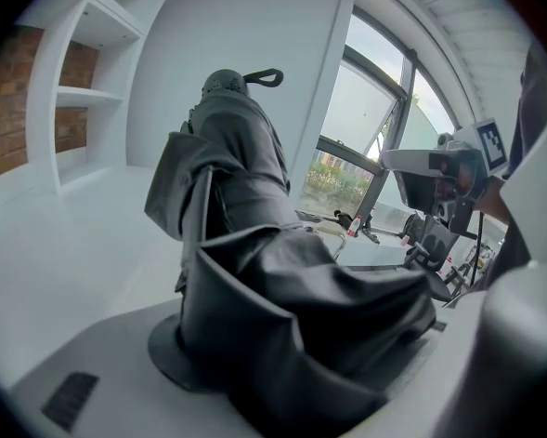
what depth is the spot at pixel (x=304, y=152) at
=> About 77 cm.
How much distance separates the camera from the spot at pixel (x=379, y=161)?
=> About 120 cm.
Please report the distance between the lens and the spot at pixel (x=312, y=219).
=> About 126 cm.
Depth estimate for the spot at pixel (x=315, y=204), please.
=> About 139 cm.
